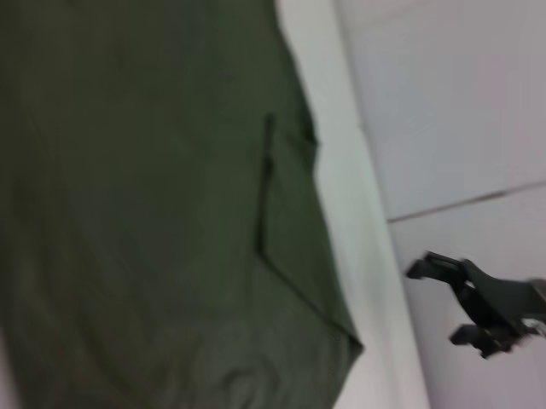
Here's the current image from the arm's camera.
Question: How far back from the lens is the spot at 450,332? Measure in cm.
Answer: 87.4 centimetres from the camera.

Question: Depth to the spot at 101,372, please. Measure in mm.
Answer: Approximately 253 millimetres.

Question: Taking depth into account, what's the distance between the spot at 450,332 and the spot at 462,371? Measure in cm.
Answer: roughly 6.3 centimetres

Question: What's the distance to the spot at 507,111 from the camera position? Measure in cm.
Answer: Its depth is about 87.3 centimetres.

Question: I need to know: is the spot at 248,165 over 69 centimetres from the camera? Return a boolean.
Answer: false

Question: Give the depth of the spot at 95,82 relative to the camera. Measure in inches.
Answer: 12.1 inches from the camera.

